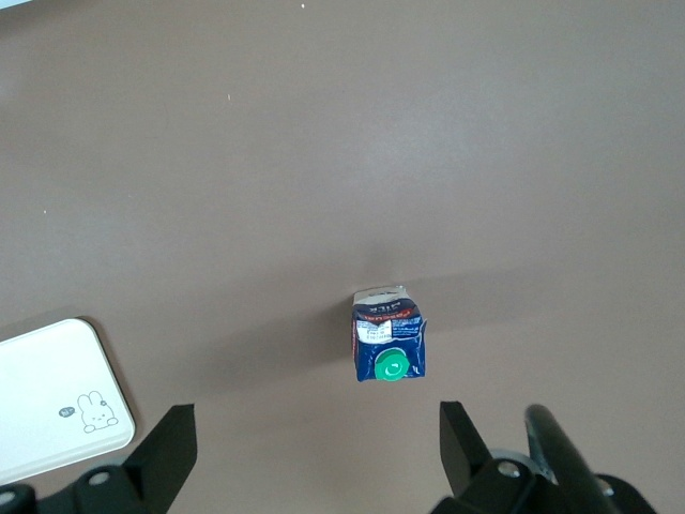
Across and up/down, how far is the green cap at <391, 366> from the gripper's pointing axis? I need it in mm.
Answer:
Right: 59 mm; down: 75 mm
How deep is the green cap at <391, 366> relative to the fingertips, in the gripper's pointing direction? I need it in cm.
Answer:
About 23.7 cm
